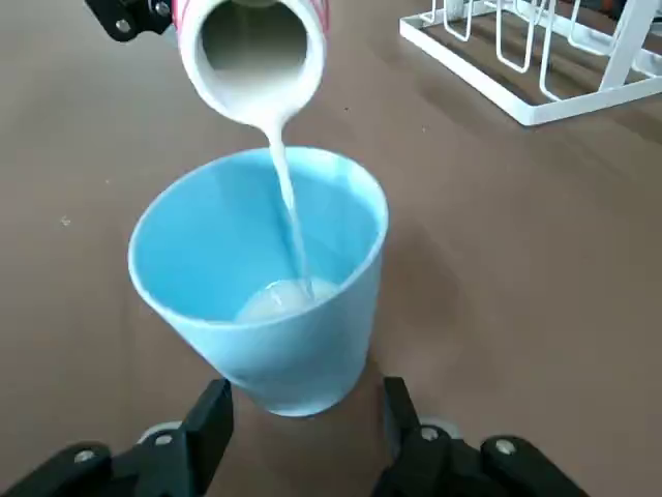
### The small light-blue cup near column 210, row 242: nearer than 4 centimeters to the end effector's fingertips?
no

